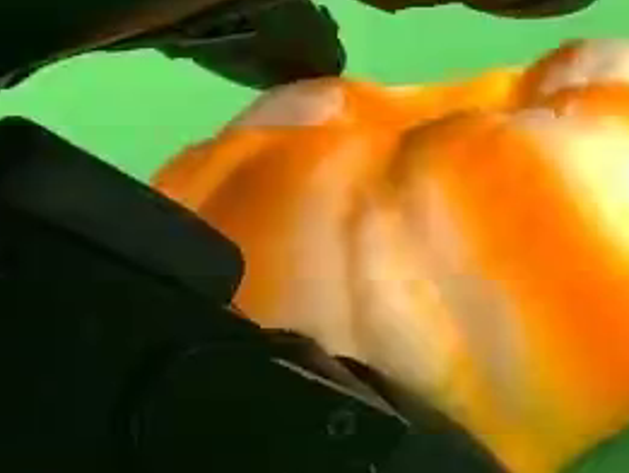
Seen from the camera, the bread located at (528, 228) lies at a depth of 118 mm.
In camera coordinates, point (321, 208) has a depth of 125 mm.
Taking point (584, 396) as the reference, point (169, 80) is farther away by 189 mm.
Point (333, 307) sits 120 mm from the camera.
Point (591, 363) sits 116 mm from the camera.
